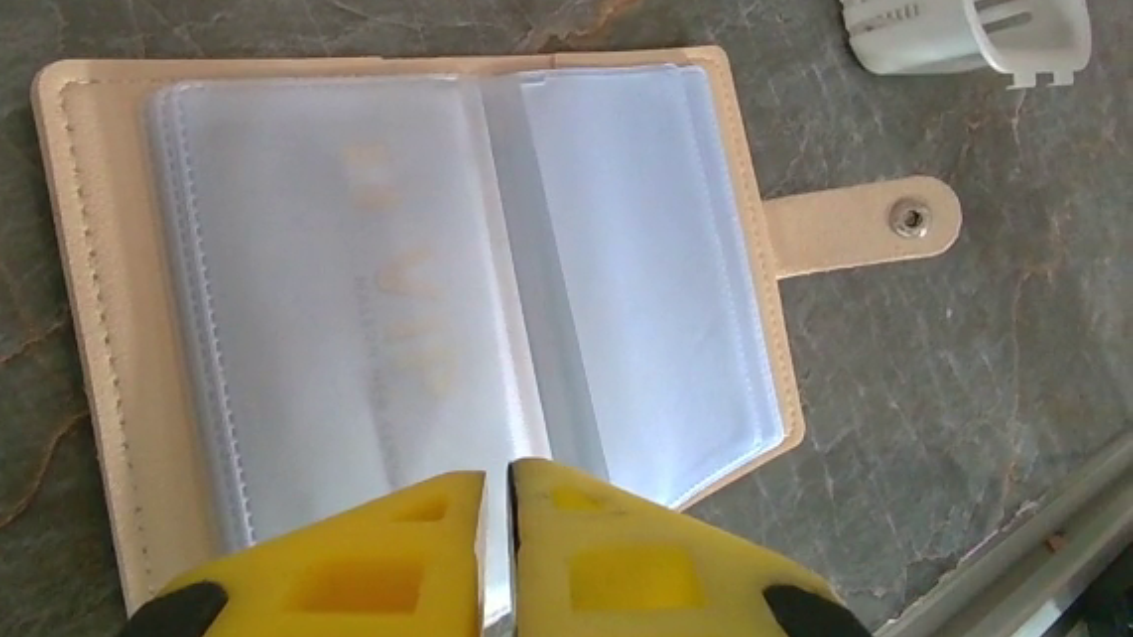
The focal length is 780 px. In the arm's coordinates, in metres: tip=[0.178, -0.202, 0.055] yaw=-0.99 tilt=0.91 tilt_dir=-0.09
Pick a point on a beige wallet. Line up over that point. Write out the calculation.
Beige wallet: pixel (90, 102)
Going straight down, the gripper lands at: (353, 477)
Error right in the image ≈ -0.042 m
Error up in the image ≈ 0.053 m
Image right, in the arm's axes = (cos(yaw), sin(yaw)) = (cos(-0.99), sin(-0.99)) = (0.549, -0.836)
Image up, in the arm's axes = (-sin(yaw), cos(yaw)) = (0.836, 0.549)
Move = error right · image right + error up · image up = -0.042 · (0.549, -0.836) + 0.053 · (0.836, 0.549) = (0.021, 0.064) m
Target = tip + move = (0.178, -0.202) + (0.021, 0.064) = (0.199, -0.138) m
Length of the move = √(0.021² + 0.064²) = 0.067 m
Lined up already (within 0.02 m)? 0.067 ≥ 0.02, so no
